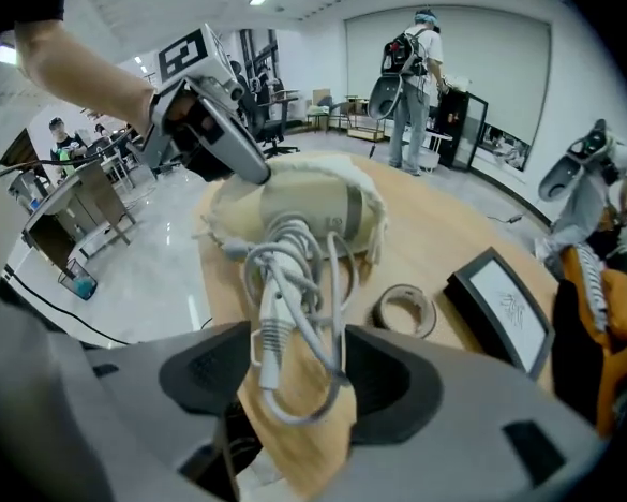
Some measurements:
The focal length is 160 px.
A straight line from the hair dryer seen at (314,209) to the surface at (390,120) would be 336.0 cm long.
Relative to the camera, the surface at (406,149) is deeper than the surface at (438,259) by 137.6 cm.
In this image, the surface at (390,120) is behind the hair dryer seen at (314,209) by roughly 208.5 cm.
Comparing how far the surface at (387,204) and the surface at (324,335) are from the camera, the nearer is the surface at (324,335).
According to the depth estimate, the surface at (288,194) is 17.6 cm from the camera.
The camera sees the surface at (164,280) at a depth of 71.5 cm.
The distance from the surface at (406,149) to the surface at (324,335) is 216.9 cm.
